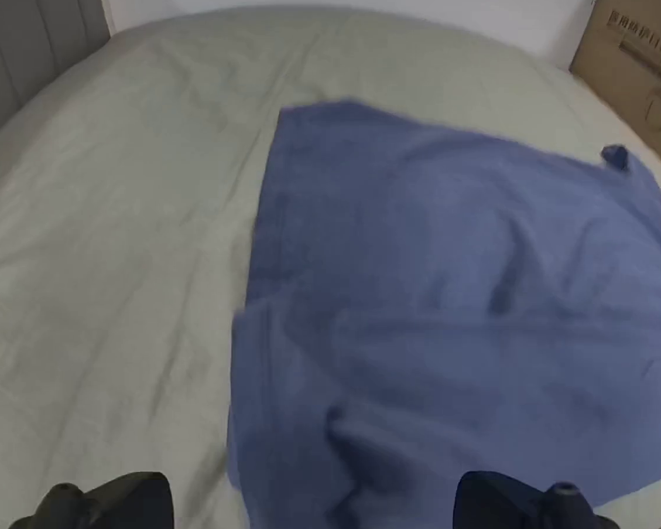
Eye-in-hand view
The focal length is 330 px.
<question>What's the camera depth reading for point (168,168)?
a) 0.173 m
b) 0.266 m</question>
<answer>b</answer>
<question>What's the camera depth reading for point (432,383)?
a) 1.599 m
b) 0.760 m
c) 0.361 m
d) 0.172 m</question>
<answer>d</answer>
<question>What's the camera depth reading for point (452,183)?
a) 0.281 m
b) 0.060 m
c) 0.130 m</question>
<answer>a</answer>
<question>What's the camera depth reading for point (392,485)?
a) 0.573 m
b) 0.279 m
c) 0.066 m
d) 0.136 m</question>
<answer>d</answer>
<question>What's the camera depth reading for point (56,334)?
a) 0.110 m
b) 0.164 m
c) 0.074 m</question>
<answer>b</answer>
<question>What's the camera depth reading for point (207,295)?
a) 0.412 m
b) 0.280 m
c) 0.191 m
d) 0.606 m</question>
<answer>c</answer>
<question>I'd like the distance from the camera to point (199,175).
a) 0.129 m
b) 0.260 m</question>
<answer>b</answer>
